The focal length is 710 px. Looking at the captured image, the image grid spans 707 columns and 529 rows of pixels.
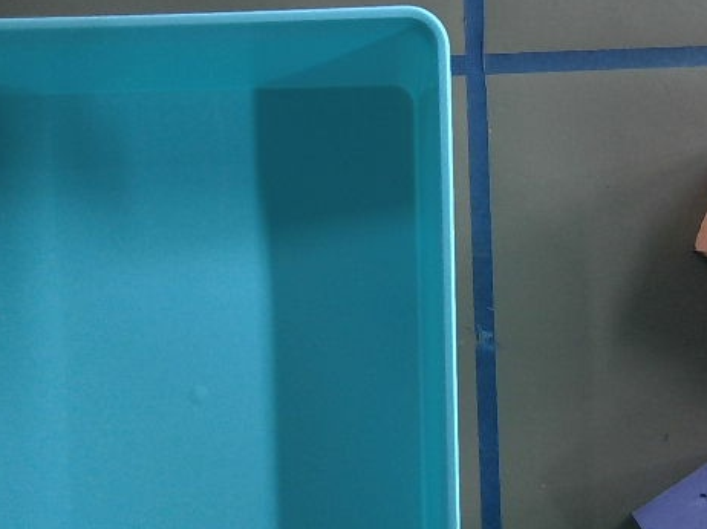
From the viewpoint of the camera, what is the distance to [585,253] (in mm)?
347

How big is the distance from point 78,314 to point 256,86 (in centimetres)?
14.4

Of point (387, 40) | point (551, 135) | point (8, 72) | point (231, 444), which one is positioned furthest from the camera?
point (231, 444)

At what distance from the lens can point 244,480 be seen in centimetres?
36.8

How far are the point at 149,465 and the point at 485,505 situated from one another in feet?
0.56

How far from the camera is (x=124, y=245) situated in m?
0.36

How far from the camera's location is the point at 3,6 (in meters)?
0.36

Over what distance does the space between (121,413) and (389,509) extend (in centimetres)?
14.3

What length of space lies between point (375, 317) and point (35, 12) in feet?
0.74

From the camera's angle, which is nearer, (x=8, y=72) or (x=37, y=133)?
(x=8, y=72)

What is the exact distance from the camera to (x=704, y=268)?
1.126 feet

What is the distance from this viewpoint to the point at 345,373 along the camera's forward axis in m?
0.36

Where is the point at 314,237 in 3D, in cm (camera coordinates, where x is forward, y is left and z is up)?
(35.5, 1.9, 1.3)

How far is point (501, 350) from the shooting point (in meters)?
0.35

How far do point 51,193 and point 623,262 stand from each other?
0.939ft

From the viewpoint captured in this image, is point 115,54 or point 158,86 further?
point 158,86

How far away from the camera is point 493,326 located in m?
0.35

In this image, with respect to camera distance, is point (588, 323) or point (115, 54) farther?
point (588, 323)

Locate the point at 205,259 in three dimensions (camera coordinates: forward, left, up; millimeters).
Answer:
(360, 73, 3)

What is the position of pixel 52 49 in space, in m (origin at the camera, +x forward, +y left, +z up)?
(0.282, 0.117, 0.084)

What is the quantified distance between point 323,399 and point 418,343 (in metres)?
0.06

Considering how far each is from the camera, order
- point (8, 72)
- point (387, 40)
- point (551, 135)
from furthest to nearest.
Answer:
point (551, 135), point (8, 72), point (387, 40)

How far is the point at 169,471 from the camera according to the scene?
0.37m
